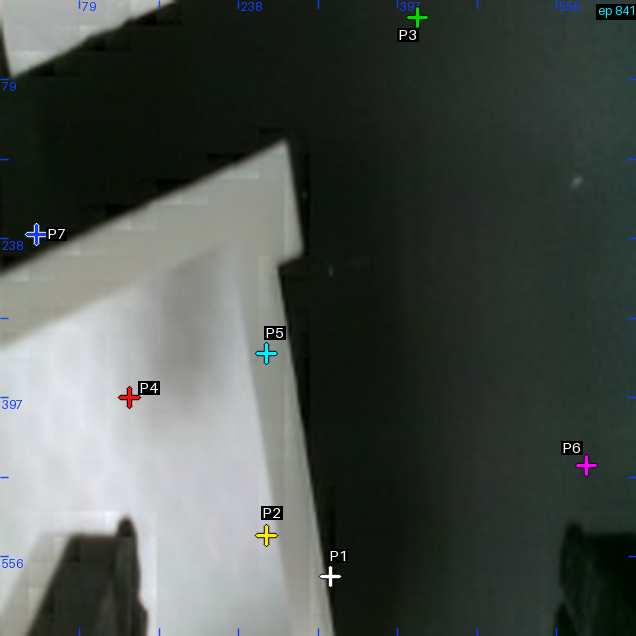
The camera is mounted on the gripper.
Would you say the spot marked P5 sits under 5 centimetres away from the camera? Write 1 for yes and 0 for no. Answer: 0
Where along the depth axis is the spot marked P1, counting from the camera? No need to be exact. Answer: ~11 centimetres
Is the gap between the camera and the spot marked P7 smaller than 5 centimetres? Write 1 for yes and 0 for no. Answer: 0
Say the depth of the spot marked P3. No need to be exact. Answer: ~10 centimetres
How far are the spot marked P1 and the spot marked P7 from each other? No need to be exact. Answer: ~7 centimetres
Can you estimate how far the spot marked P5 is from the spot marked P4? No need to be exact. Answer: ~5 centimetres
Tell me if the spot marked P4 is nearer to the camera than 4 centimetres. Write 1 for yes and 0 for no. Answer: 0
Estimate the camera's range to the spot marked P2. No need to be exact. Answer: ~11 centimetres
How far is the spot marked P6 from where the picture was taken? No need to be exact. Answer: ~12 centimetres
